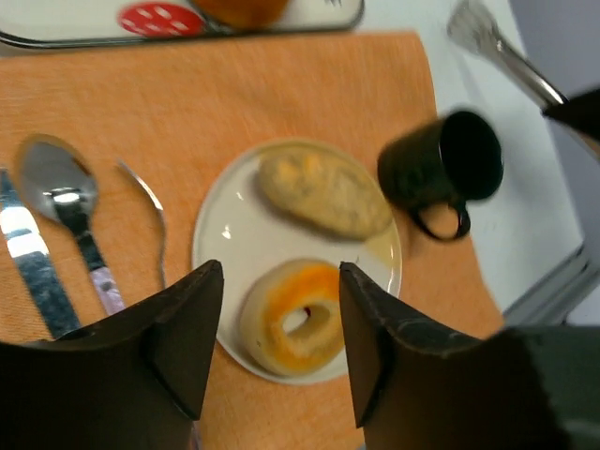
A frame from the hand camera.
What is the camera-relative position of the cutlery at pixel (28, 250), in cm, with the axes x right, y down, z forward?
(-16.2, 1.4, 22.4)

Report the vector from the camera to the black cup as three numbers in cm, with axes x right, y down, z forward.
(11.4, -4.7, 34.2)

